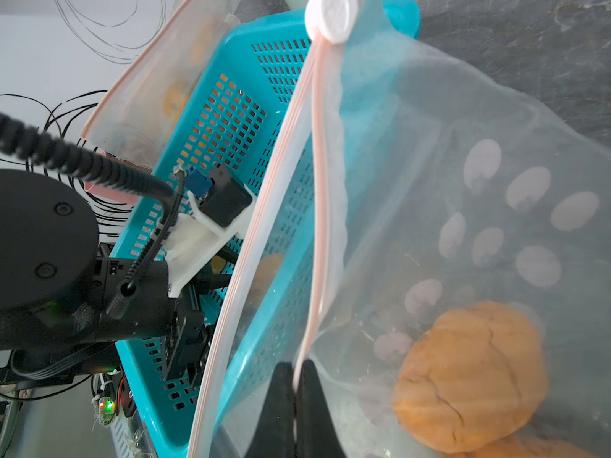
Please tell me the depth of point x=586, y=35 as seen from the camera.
~20.9 centimeters
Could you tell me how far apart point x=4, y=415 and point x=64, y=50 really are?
~81.8 centimeters
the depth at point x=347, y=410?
~21.6 centimeters
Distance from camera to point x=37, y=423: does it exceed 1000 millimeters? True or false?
False
